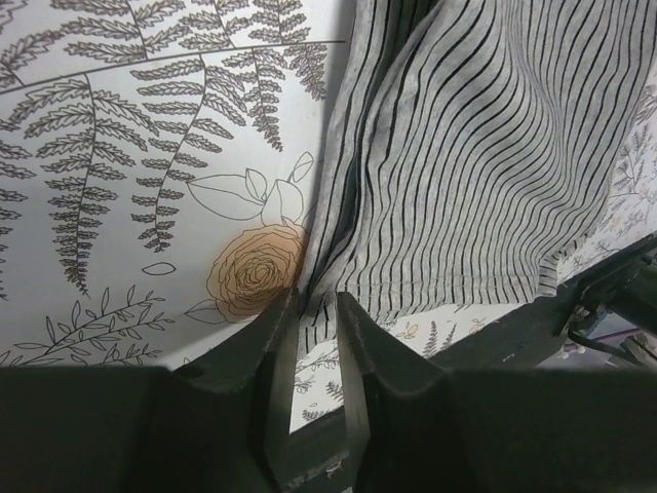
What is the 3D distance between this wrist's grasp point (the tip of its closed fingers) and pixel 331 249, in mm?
19

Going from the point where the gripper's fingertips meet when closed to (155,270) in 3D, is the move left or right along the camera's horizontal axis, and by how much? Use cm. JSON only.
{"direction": "left", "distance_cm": 4.7}

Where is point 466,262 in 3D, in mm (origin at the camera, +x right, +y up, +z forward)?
(74, -6, 203)

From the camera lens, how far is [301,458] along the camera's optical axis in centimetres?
23.9

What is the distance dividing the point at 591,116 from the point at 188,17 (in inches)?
6.84

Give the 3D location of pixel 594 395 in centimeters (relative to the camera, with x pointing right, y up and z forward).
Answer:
(2.2, -1.2, 3.2)

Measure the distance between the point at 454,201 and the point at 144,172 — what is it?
123mm

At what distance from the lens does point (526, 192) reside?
0.189 m

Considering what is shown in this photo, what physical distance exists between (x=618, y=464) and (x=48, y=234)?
0.112m

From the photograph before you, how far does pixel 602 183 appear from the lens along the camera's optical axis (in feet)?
0.667

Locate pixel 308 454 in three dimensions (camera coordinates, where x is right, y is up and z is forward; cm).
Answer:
(-0.7, -12.3, 24.1)

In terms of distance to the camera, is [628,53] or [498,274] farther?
[498,274]

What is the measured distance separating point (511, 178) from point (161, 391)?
17.9 centimetres

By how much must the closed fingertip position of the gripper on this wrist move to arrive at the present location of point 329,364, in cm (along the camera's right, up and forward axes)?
(0.6, -3.8, 4.8)

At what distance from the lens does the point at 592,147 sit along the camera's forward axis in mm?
187

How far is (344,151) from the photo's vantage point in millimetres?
126

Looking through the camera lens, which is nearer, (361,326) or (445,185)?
(361,326)

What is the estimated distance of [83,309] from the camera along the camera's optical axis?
0.112m

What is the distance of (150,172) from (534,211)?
0.182 metres

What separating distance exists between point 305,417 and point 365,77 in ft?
0.558

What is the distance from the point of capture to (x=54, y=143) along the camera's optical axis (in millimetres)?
87

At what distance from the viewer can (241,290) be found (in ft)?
0.460

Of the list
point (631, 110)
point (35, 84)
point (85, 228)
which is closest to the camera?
point (35, 84)

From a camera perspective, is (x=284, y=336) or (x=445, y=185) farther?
(x=445, y=185)

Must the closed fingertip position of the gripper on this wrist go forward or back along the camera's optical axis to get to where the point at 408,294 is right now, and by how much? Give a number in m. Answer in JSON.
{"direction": "forward", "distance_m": 0.038}

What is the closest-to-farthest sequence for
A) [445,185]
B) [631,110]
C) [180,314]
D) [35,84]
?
[35,84] < [180,314] < [445,185] < [631,110]

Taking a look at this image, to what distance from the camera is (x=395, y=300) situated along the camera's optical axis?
7.30 inches
